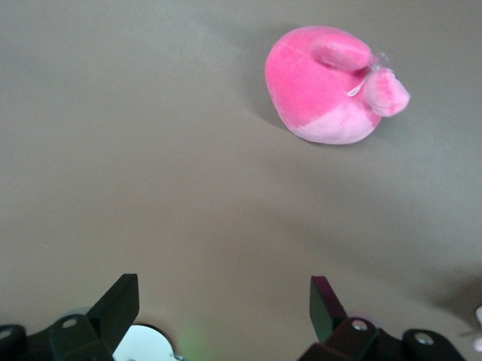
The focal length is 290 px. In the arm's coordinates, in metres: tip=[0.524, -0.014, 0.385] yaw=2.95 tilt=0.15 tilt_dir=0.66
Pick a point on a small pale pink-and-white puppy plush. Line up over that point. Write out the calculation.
Small pale pink-and-white puppy plush: pixel (332, 90)
Spot straight below the gripper: (257, 177)
Error right in the picture ≈ 0.096 m
Error up in the picture ≈ 0.131 m
Picture right, in the arm's axes = (cos(yaw), sin(yaw)) = (cos(2.95), sin(2.95)) = (-0.982, 0.190)
Picture up, in the arm's axes = (-sin(yaw), cos(yaw)) = (-0.190, -0.982)
Move = error right × picture right + error up × picture up = 0.096 × (-0.982, 0.190) + 0.131 × (-0.190, -0.982) = (-0.119, -0.110) m
Goal = tip + move = (0.524, -0.014) + (-0.119, -0.110) = (0.405, -0.124) m
Distance to move = √((-0.119)² + (-0.110)²) = 0.162 m
Lined up before the move (within 0.02 m)? 0.162 ≥ 0.02, so no
